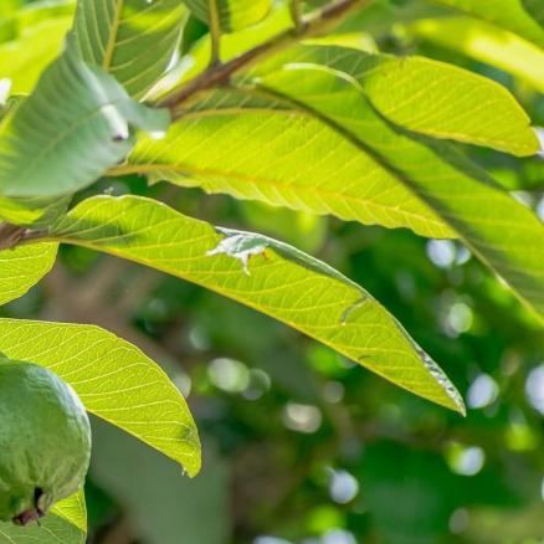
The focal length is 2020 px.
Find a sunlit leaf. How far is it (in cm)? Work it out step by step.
Location: (261, 282)
Edge pixels: (82, 204), (462, 405)
Size in pixels = sqrt((462 - 82)**2 + (405 - 204)**2) = 430 px
True size ~ 13.7 cm
Depth = focal length * true size / size in pixels = 2020 * 13.7 / 430 = 64.4 cm
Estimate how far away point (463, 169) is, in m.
0.626
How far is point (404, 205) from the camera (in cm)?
66.0
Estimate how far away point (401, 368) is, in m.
0.657
